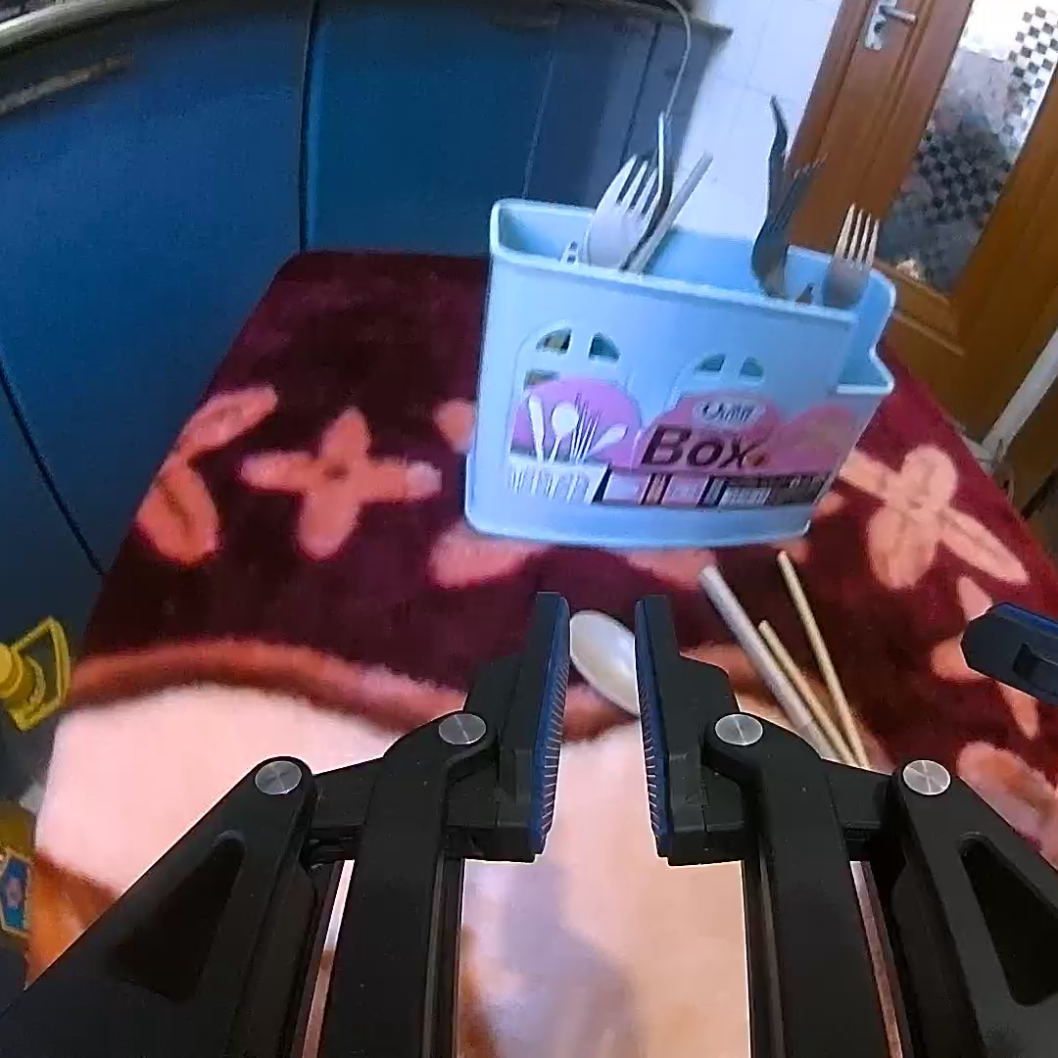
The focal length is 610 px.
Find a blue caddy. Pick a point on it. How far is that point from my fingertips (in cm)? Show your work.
Where the fingertips would meet: pixel (605, 613), depth ≈ 13.1 cm
Blue caddy: pixel (667, 392), depth ≈ 23.8 cm
Ahead = object depth - fingertip depth = 23.8 - 13.1 = 10.7 cm
Right of the fingertips ≈ 2.4 cm
Down from the fingertips ≈ -6.0 cm
Total distance = √(ahead² + right² + down²) = √(10.7² + 2.4² + (-6.0)²) = 12.5 cm
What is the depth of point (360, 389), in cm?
33.9
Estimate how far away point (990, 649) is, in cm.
14.9
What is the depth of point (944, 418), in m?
0.474
